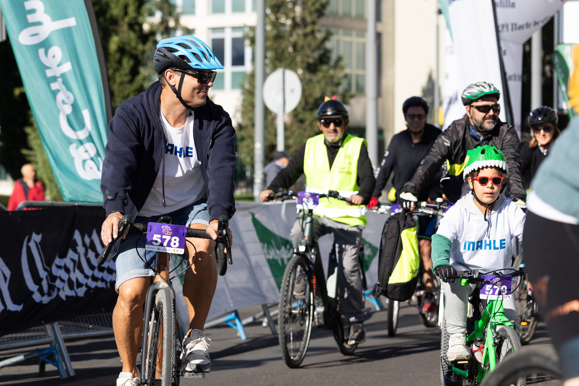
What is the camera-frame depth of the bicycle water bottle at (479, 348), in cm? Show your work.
Edge pixels: (481, 337), (477, 361)
True size across the view ≈ 14.6 cm
Apparent size = √((481 - 477)² + (361 - 337)²) = 24 px
Focal length ≈ 1510 px
Distance = focal length × true size / apparent size = 1510 × 14.6 / 24 = 918.6 cm
